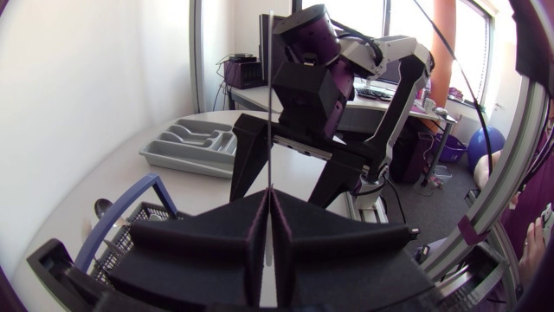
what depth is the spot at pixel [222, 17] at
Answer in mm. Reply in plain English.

The estimated depth of the spot at pixel [222, 17] from the camera is 1577 mm.

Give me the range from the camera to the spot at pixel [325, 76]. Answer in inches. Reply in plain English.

The spot at pixel [325, 76] has a depth from the camera of 5.6 in.

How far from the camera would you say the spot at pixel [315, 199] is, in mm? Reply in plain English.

The distance between the lens and the spot at pixel [315, 199] is 158 mm.

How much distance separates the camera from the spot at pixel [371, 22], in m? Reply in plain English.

From the viewpoint of this photo, the spot at pixel [371, 22] is 1.819 m away.

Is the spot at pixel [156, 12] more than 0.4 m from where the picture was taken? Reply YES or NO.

YES

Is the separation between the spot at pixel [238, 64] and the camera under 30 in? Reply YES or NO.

NO

